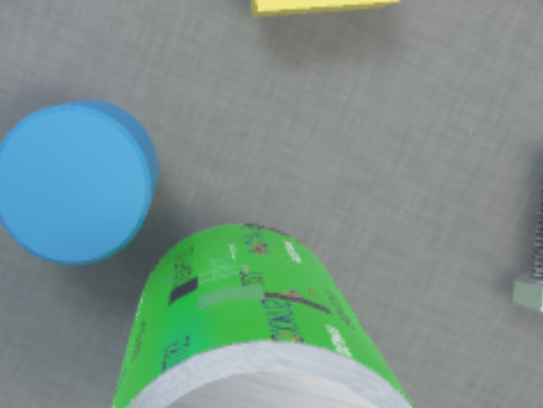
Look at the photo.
Q1. Give the depth of the cylinder at (74, 180) relative to the camera.
A) 42.0 centimeters
B) 10.2 centimeters
C) 20.7 centimeters
A1. C)

Q2. Could you estimate how far the spot at (224, 139) is from the camera?
A) 76.9 centimeters
B) 25.3 centimeters
C) 44.1 centimeters
A2. B)

Q3. From where this photo was taken, how far away is the spot at (394, 144)?
A) 8.3 centimeters
B) 25.8 centimeters
C) 4.7 centimeters
D) 14.6 centimeters
A3. B)

Q4. At what distance from the camera does the spot at (120, 127) appear?
A) 60.3 centimeters
B) 29.6 centimeters
C) 42.2 centimeters
D) 20.7 centimeters
A4. D)

Q5. Not the pixel distance, the real one: how far is the cylinder at (74, 180) from the spot at (394, 144)?
A) 10.4 centimeters
B) 26.1 centimeters
C) 16.5 centimeters
D) 6.6 centimeters
A5. A)

Q6. distance camera the spot at (419, 164)
A) 26.0 centimeters
B) 12.4 centimeters
C) 18.0 centimeters
A6. A)

Q7. Could you tell me how far apart the spot at (120, 127) and the spot at (224, 139) really are?
A) 15.8 centimeters
B) 5.2 centimeters
C) 3.0 centimeters
D) 9.0 centimeters
A7. B)

